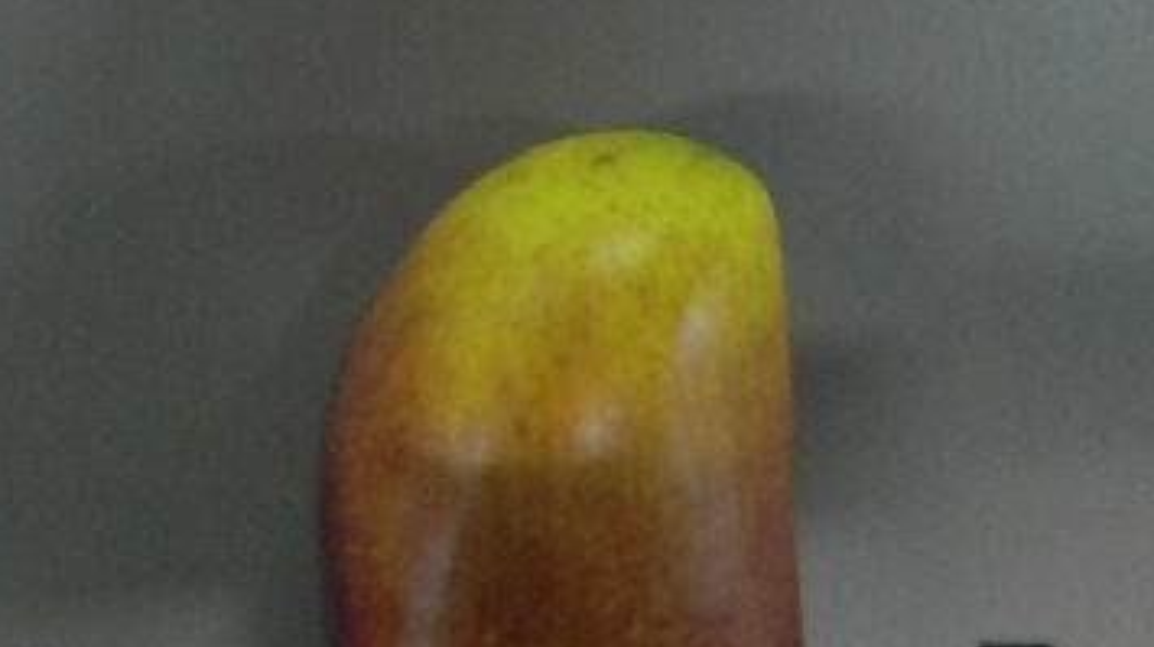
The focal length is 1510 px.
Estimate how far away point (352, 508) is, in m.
0.188
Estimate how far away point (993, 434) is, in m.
0.230
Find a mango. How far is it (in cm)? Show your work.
Location: (560, 521)
Endpoints: (323, 539), (790, 520)
Size in the image = √((790 − 323)² + (539 − 520)²) = 467 px
Actual size ≈ 5.9 cm
Depth = focal length × actual size ÷ size in the image = 1510 × 5.9 ÷ 467 = 19.1 cm
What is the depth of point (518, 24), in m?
0.220
